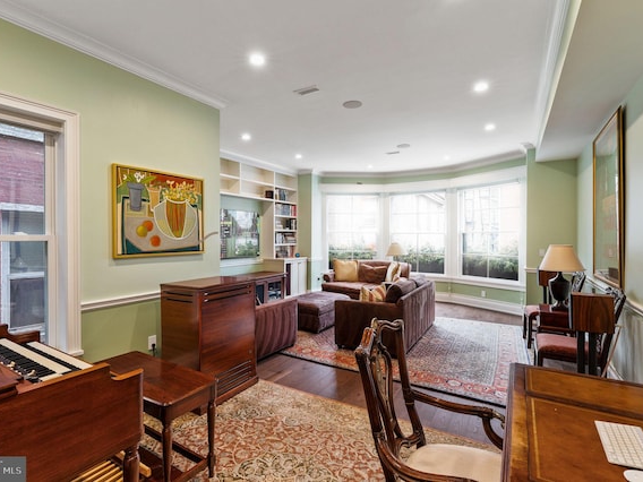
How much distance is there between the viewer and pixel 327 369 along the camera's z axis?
3.49m

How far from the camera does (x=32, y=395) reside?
945 millimetres

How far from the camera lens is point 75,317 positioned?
2336mm

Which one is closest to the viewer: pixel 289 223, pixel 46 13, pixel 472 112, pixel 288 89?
pixel 46 13

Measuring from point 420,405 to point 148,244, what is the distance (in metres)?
2.67

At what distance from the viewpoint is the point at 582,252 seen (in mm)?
4584

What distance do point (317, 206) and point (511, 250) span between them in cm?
393

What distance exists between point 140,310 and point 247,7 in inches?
96.8

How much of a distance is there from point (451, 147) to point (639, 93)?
3115 mm

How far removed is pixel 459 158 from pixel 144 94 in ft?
17.8

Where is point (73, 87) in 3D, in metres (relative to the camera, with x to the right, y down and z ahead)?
(-1.81, -1.12, 2.36)

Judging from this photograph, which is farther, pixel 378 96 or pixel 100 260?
pixel 378 96

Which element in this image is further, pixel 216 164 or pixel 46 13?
pixel 216 164

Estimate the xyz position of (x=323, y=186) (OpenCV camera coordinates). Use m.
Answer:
(0.03, -1.27, 7.71)

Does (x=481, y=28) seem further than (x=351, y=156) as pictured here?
No

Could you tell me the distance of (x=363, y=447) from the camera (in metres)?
2.18

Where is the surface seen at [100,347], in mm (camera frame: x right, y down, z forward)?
(-1730, 835, 2537)

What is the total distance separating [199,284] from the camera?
268 centimetres

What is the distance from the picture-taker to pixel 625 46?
205 centimetres

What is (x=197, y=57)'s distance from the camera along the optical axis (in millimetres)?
2687

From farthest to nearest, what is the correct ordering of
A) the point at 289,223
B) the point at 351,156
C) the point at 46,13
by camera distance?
1. the point at 289,223
2. the point at 351,156
3. the point at 46,13

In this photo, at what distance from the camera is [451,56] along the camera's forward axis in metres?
2.73

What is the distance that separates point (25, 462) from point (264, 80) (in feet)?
10.2
